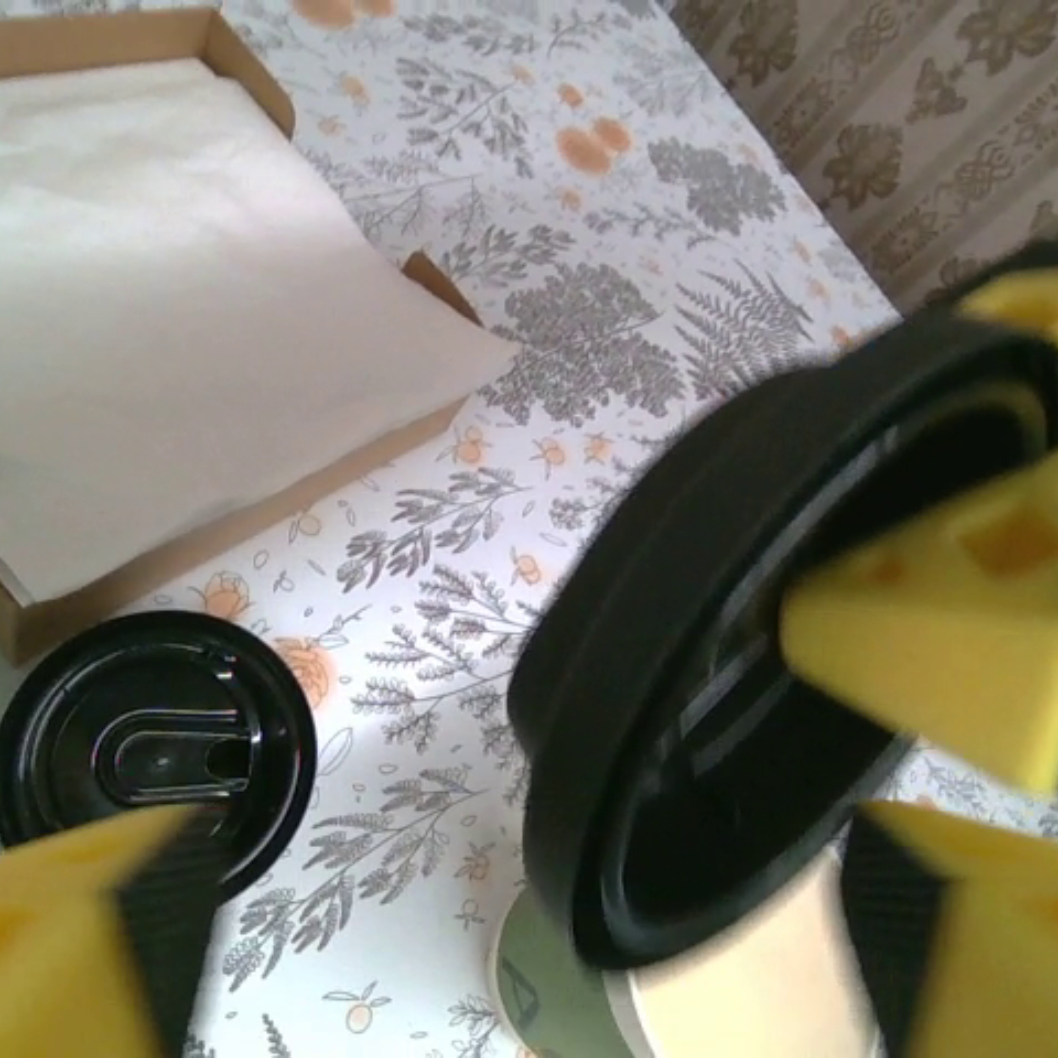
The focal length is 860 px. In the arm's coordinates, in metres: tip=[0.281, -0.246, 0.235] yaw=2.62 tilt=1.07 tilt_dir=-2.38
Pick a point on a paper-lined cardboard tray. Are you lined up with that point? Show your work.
Paper-lined cardboard tray: at (241, 519)
Going straight down, the gripper lands at: (528, 844)
Offset right in the image ≈ -0.018 m
Offset up in the image ≈ 0.135 m
Image right, in the arm's axes = (cos(yaw), sin(yaw)) = (cos(2.62), sin(2.62)) = (-0.867, 0.498)
Image up, in the arm's axes = (-sin(yaw), cos(yaw)) = (-0.498, -0.867)
Move = offset right × image right + offset up × image up = -0.018 × (-0.867, 0.498) + 0.135 × (-0.498, -0.867) = (-0.052, -0.126) m
Target = tip + move = (0.281, -0.246) + (-0.052, -0.126) = (0.229, -0.372) m
Distance to move = √((-0.052)² + (-0.126)²) = 0.136 m
Lined up (within 0.02 m)? 0.136 ≥ 0.02, so no
